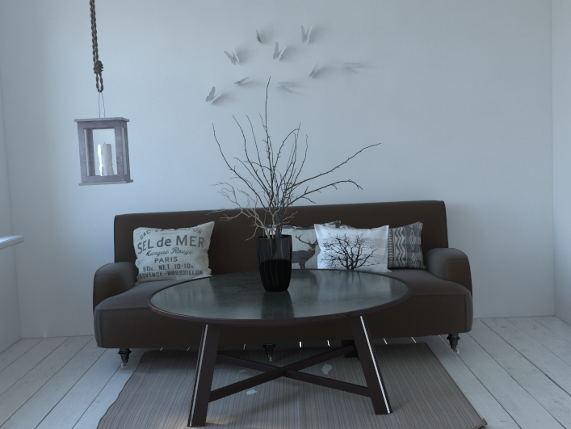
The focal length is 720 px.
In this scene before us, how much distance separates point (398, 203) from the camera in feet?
15.2

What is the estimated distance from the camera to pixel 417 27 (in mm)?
4739

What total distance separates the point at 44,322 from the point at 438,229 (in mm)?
2723

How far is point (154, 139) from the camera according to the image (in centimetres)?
479

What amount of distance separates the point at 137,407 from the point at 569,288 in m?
2.84

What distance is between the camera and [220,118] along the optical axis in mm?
4781

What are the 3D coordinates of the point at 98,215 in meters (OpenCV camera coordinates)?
(-1.26, 0.01, 4.83)

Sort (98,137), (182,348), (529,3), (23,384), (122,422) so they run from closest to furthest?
(122,422) → (98,137) → (23,384) → (182,348) → (529,3)

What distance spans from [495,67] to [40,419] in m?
3.49

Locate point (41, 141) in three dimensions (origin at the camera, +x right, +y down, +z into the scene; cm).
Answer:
(-164, -49, 479)

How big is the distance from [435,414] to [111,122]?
2.01m

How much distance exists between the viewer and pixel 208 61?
15.6 feet

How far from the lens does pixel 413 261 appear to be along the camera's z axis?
14.4 feet

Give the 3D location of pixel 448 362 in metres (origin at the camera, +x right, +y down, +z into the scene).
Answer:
(0.89, 0.81, 3.91)

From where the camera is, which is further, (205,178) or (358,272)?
(205,178)

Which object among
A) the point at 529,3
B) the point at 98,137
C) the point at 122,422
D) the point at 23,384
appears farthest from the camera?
the point at 529,3

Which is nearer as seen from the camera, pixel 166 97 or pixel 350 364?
pixel 350 364

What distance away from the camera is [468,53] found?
187 inches

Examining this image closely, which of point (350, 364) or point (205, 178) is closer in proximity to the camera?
point (350, 364)

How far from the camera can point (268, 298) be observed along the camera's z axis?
3.37 m

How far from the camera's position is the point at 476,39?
4746 millimetres

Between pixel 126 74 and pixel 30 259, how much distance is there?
1.41 m

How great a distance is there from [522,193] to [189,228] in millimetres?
2231
